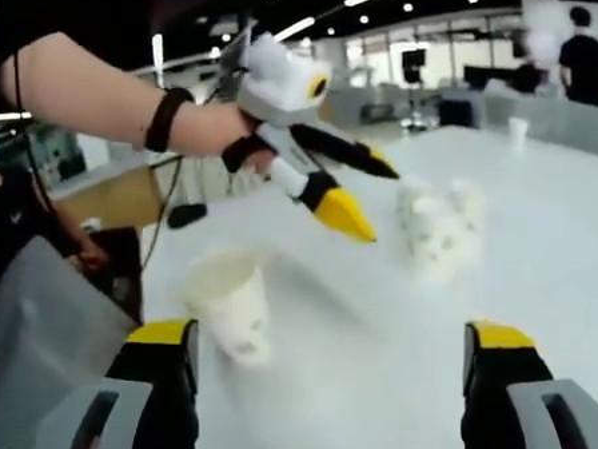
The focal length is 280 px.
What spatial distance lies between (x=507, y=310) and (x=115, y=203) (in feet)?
6.71

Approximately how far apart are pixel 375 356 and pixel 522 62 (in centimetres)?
304.1

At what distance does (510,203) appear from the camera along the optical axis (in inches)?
16.07

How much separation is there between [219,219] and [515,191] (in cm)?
61.0

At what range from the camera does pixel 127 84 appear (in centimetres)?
21.5

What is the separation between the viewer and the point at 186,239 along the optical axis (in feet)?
1.68

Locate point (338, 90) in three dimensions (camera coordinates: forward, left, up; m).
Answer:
(4.445, -0.646, 2.296)

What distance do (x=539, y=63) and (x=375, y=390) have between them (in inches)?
122.92

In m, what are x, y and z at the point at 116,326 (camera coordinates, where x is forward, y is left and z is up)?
(0.311, 0.250, -0.143)

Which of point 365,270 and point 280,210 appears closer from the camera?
point 365,270

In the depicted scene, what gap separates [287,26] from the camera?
4476mm

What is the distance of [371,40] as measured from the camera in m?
4.46

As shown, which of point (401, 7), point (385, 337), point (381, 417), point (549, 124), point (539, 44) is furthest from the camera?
point (401, 7)

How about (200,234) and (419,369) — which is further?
(200,234)

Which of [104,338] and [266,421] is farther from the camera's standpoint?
[104,338]

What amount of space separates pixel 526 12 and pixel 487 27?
3.018 ft

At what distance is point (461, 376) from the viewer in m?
0.19

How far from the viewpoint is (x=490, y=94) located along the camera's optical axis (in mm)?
1544

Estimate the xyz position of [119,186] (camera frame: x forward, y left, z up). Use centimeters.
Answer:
(163.0, 122.2, 22.4)

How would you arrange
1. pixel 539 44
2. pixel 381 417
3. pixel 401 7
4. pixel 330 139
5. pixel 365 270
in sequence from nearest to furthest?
pixel 381 417 < pixel 330 139 < pixel 365 270 < pixel 539 44 < pixel 401 7

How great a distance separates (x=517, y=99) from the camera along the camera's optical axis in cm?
76.5

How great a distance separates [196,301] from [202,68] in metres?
5.78

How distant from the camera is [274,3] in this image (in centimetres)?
364.9
